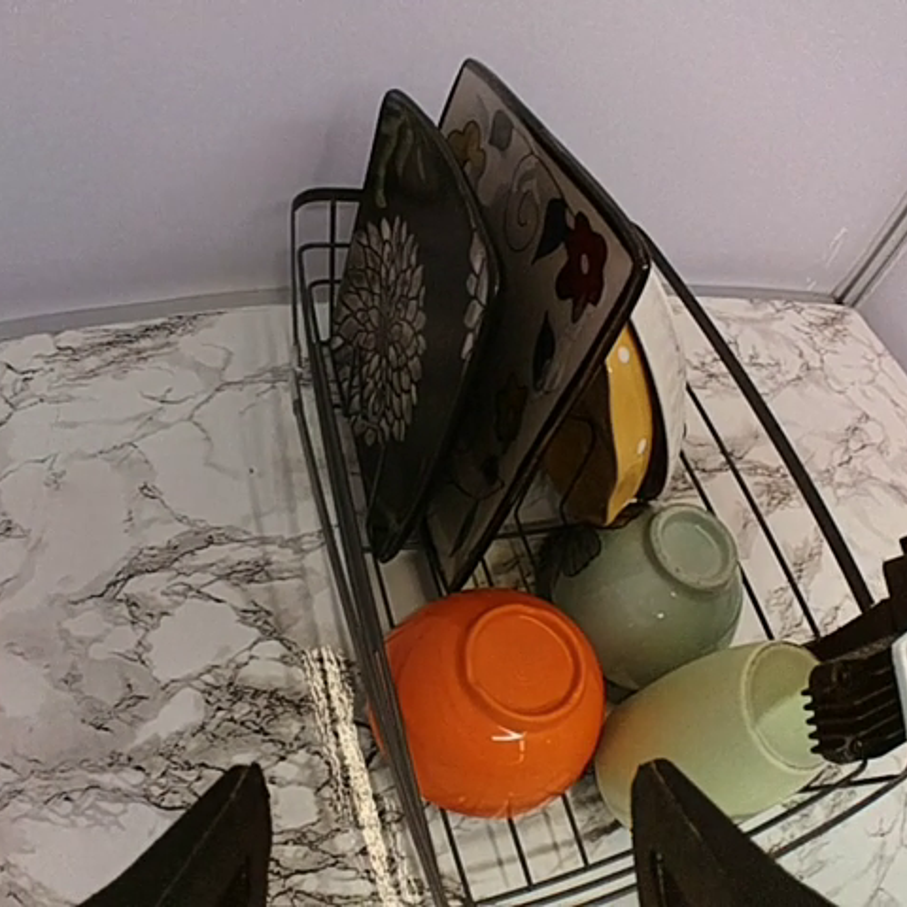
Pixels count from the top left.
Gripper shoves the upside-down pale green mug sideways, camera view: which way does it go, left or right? Right.
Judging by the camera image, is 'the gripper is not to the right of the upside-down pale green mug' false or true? True.
